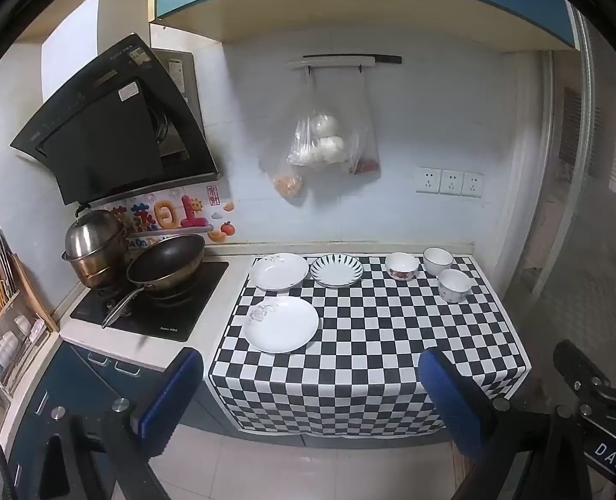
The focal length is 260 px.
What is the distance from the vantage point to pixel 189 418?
93.7 cm

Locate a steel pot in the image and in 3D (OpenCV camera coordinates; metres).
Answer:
[93,247], at (-0.837, -0.032, 0.769)

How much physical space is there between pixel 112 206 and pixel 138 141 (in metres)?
0.63

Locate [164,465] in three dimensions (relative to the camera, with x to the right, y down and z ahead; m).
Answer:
(-0.786, 1.140, 0.878)

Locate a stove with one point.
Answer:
(151,298)

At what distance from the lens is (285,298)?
31.67 inches

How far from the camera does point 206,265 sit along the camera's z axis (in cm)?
103.6

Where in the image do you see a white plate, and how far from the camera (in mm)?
(279,271), 957 mm

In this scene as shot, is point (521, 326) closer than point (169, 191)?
Yes

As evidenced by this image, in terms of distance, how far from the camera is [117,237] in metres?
0.86

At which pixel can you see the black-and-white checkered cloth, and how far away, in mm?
(372, 345), 644 mm

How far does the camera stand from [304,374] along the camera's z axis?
1.920ft

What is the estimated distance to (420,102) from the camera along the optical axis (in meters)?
0.69

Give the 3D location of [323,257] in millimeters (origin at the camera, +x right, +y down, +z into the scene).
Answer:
(60, 30, 993)

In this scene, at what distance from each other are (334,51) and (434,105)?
0.36m

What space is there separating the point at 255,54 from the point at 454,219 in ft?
3.01

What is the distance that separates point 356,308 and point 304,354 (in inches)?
8.80

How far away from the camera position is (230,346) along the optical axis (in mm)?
673

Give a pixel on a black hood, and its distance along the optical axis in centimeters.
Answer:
(108,123), 56.5 centimeters

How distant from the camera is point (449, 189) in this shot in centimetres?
83.4

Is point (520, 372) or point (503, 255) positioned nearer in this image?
point (520, 372)

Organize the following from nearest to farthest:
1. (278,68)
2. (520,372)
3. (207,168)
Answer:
(520,372), (278,68), (207,168)

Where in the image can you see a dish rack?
[1,323]
